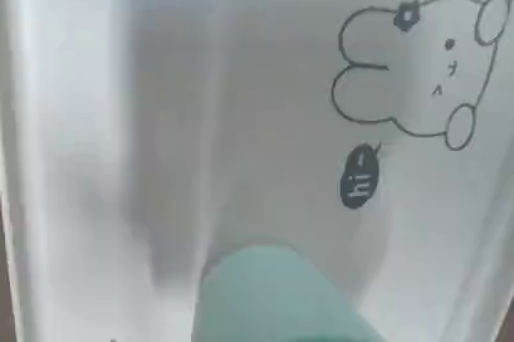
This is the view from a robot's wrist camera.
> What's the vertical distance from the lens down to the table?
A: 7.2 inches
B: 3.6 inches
A: 7.2 inches
